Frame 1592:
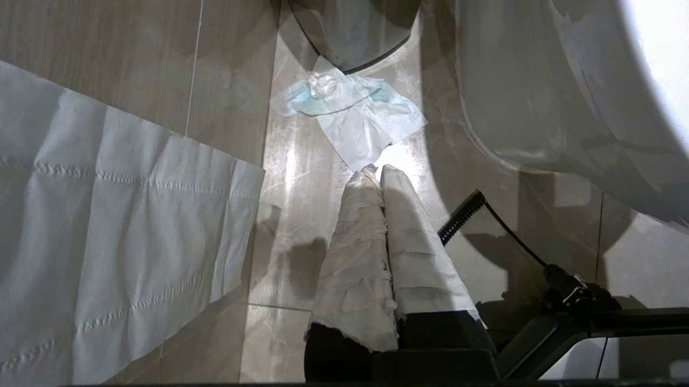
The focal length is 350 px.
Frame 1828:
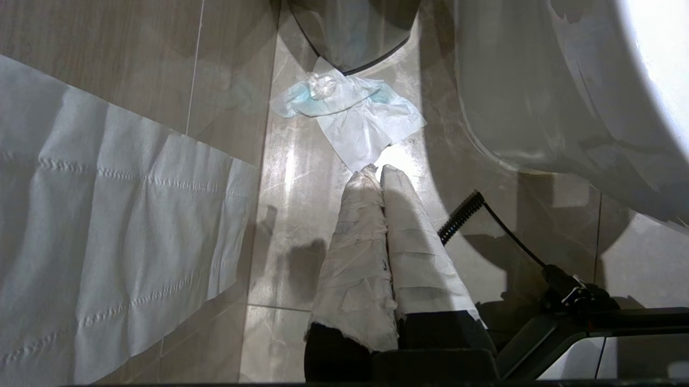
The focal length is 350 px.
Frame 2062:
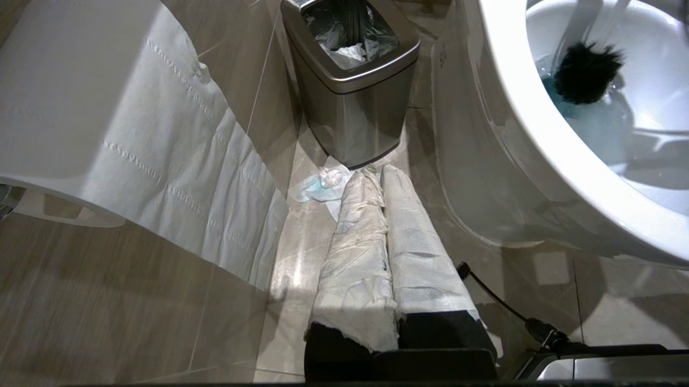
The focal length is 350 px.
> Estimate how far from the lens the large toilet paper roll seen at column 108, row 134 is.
14.6 cm.
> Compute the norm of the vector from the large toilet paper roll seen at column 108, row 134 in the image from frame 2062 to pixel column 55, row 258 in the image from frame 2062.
14.5 cm.
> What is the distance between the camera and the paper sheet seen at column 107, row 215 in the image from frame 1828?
13.0 cm.
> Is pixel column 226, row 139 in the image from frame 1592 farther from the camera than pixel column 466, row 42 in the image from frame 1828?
No.
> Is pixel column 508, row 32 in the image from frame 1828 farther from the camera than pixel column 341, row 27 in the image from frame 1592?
No.
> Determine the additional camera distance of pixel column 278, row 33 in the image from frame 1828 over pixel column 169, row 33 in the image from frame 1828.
34.9 cm.
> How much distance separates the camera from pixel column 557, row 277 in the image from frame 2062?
72.4 cm.
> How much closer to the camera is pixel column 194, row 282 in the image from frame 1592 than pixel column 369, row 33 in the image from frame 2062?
45.6 cm.
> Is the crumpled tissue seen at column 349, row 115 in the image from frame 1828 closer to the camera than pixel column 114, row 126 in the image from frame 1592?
No.
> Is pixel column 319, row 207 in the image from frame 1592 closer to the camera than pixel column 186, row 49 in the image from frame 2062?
No.
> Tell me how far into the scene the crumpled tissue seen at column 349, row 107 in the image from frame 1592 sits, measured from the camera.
63.8 cm.
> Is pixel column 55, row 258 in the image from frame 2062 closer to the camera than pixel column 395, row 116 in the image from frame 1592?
Yes.
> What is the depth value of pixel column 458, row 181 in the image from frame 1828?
64.9 cm.
